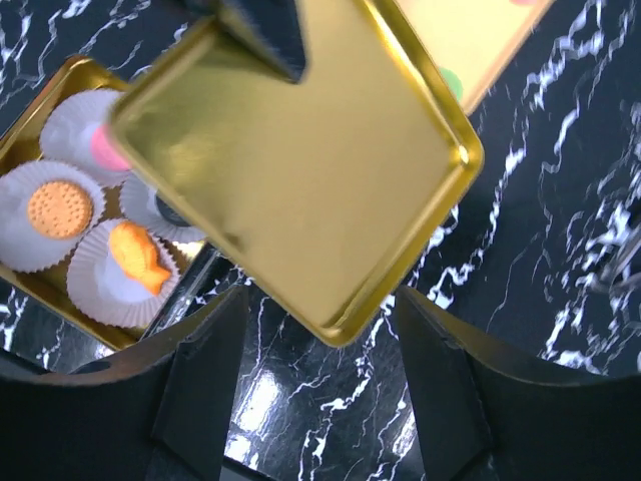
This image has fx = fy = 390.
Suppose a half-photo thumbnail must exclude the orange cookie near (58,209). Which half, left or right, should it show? Right
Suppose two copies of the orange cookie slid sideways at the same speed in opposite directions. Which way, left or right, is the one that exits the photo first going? Left
